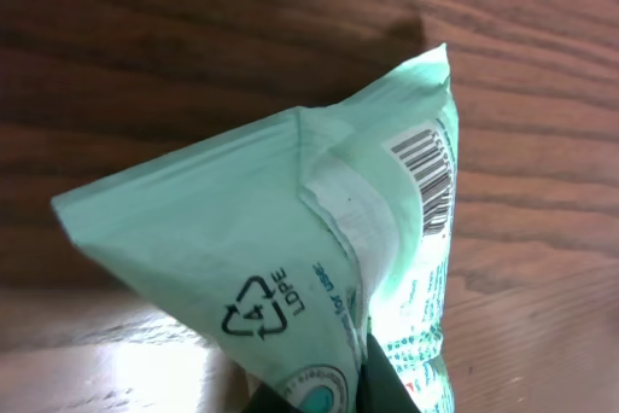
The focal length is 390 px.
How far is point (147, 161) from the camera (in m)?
0.081
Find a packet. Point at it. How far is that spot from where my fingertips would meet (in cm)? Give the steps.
Where the fingertips would meet: at (321, 357), depth ~ 9.5 cm
Packet: at (275, 230), depth ~ 7.6 cm
Ahead = object depth - fingertip depth = 7.6 - 9.5 = -1.9 cm
Right of the fingertips ~ -0.9 cm
Down from the fingertips ~ -3.1 cm
Straight-line distance = sqrt(ahead**2 + right**2 + down**2) = sqrt((-1.9)**2 + (-0.9)**2 + (-3.1)**2) = 3.7 cm
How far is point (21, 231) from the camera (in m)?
0.075
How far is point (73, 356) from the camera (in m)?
0.088
